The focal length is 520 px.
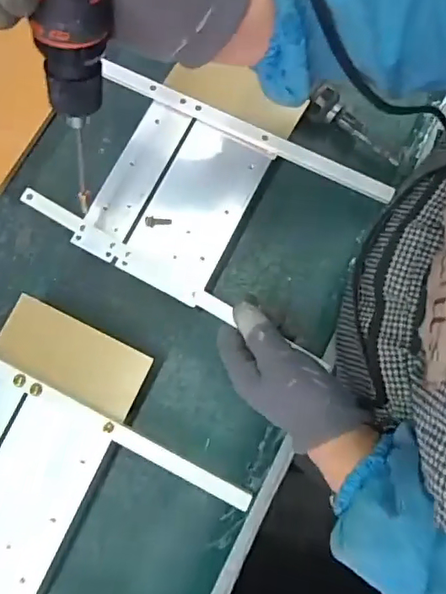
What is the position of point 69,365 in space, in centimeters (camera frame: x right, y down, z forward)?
(-12.4, 4.9, 42.7)

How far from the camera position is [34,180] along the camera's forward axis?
496 mm

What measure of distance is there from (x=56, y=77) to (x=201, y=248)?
8.12 inches

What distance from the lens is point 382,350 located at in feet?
1.300

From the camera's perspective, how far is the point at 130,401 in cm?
42.9

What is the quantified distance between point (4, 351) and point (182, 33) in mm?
296

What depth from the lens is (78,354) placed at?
428mm

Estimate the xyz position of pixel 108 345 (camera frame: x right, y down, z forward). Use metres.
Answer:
(-0.095, 0.034, 0.433)

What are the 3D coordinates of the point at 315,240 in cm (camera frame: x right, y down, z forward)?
(8.8, -6.1, 50.7)

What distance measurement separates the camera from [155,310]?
1.592 feet

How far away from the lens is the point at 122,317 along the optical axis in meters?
0.484

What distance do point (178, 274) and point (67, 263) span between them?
12.4 centimetres

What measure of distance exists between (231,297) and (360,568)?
0.760ft

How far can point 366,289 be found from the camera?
41.2 centimetres

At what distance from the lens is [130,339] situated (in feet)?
1.583

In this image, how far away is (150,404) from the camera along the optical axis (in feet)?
1.582
